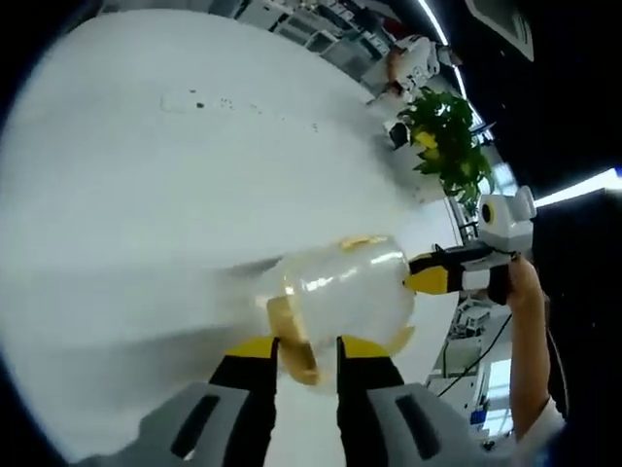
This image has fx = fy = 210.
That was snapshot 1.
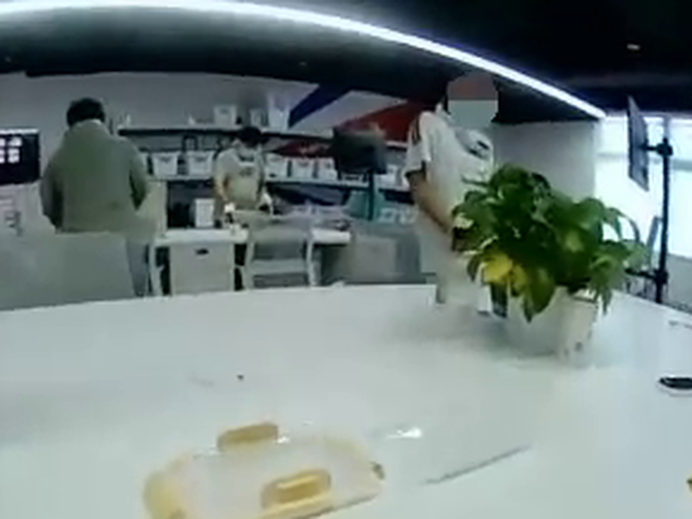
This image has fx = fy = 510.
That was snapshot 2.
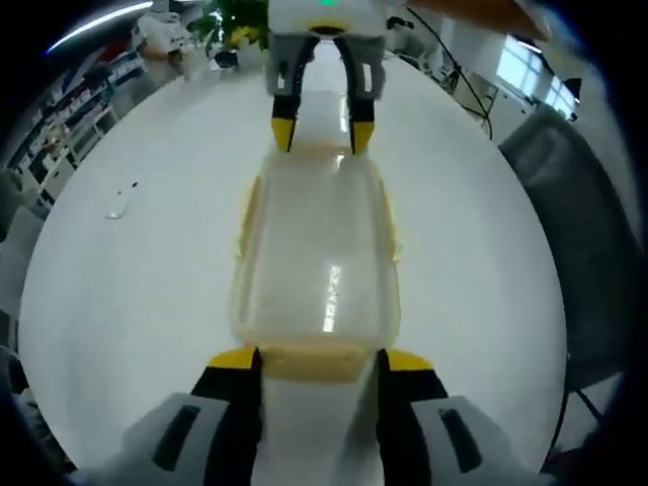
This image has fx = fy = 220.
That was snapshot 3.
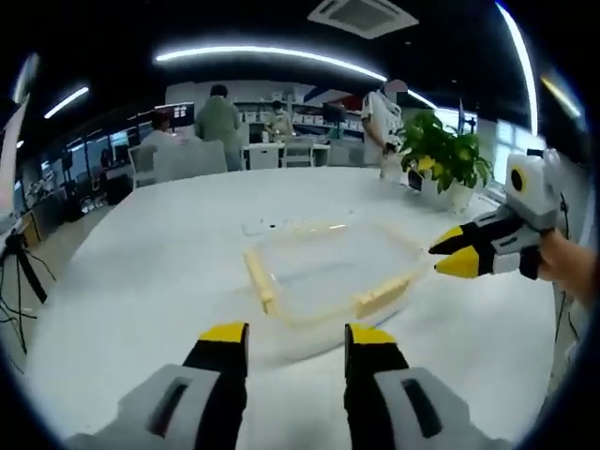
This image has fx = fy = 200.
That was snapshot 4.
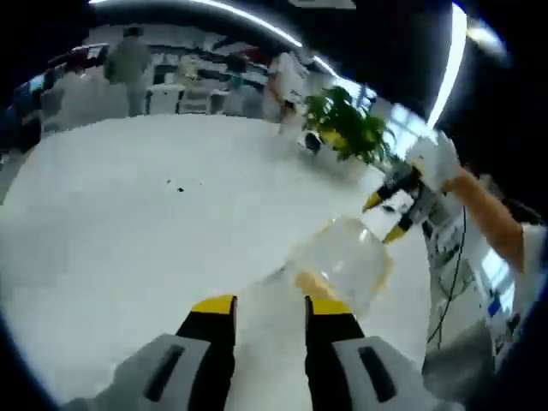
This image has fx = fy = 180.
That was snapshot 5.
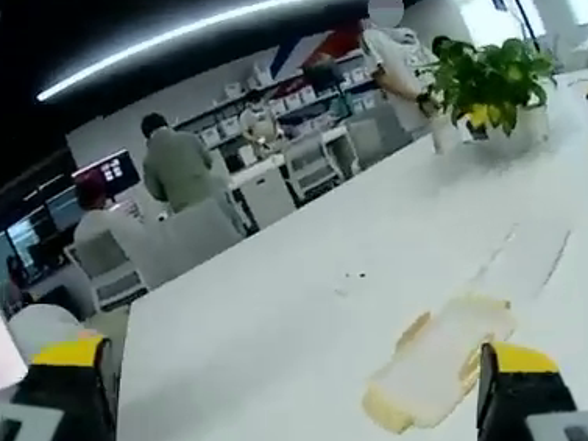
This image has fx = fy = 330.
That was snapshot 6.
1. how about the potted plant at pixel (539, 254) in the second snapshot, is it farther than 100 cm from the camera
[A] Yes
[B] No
[B] No
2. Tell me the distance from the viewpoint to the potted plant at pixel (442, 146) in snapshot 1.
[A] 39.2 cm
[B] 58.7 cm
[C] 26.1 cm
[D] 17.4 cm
[A] 39.2 cm
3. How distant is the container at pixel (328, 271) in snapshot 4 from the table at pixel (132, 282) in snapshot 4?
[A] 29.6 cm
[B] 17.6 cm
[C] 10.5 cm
[A] 29.6 cm
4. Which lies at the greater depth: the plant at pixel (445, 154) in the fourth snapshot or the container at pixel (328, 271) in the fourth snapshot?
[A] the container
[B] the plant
[B] the plant
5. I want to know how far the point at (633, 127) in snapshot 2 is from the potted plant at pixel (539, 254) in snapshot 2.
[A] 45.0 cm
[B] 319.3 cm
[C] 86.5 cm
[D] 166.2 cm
[D] 166.2 cm
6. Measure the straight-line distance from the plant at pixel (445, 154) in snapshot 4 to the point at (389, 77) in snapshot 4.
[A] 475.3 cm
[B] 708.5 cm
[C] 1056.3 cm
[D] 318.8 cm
[A] 475.3 cm
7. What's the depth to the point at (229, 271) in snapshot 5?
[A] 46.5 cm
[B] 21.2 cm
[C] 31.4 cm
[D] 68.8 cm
[B] 21.2 cm
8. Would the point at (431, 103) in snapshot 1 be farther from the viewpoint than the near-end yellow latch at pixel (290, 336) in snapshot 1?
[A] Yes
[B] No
[A] Yes
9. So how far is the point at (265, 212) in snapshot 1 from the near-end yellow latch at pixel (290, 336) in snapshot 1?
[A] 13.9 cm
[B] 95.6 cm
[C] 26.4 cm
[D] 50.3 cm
[A] 13.9 cm
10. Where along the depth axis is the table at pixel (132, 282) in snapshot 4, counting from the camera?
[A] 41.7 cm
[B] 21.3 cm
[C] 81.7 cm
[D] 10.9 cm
[B] 21.3 cm
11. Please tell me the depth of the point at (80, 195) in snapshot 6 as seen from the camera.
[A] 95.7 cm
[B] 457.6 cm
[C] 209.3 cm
[C] 209.3 cm
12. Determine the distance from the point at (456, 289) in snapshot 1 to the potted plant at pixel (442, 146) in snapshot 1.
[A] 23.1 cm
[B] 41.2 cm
[B] 41.2 cm
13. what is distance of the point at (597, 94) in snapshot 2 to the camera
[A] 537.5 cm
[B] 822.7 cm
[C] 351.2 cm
[A] 537.5 cm
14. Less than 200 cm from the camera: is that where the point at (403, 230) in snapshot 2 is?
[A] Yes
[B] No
[B] No
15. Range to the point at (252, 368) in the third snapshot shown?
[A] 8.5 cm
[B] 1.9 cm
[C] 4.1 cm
[A] 8.5 cm
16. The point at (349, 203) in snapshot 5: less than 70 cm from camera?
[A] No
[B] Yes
[B] Yes
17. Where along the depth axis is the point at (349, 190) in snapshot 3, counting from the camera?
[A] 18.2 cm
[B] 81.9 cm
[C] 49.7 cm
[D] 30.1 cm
[A] 18.2 cm
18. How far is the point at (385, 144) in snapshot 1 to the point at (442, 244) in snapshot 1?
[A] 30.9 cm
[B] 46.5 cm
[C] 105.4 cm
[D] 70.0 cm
[B] 46.5 cm
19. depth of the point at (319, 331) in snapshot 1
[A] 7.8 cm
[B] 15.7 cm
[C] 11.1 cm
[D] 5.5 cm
[C] 11.1 cm
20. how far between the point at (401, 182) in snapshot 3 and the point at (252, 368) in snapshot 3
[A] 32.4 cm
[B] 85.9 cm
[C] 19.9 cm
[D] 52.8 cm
[C] 19.9 cm
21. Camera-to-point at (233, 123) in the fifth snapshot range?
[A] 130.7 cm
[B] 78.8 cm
[B] 78.8 cm
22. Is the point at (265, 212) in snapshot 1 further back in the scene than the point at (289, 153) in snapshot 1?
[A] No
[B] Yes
[A] No
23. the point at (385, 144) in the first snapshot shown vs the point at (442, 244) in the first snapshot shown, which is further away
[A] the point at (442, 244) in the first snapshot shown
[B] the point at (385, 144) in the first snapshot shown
[A] the point at (442, 244) in the first snapshot shown
